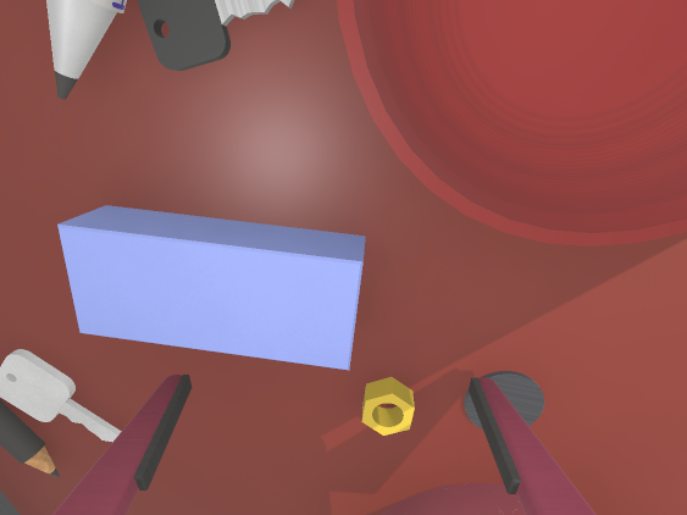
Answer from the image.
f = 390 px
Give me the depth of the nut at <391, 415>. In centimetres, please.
Approximately 13.3cm.

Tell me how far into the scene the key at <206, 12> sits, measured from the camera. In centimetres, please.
The depth is 9.2cm.

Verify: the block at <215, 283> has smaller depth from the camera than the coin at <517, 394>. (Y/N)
Y

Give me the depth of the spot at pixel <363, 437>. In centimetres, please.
Estimated at 14.3cm.

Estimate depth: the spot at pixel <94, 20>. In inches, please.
It's roughly 3.4in from the lens.

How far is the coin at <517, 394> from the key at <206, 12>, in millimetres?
Close to 141mm.

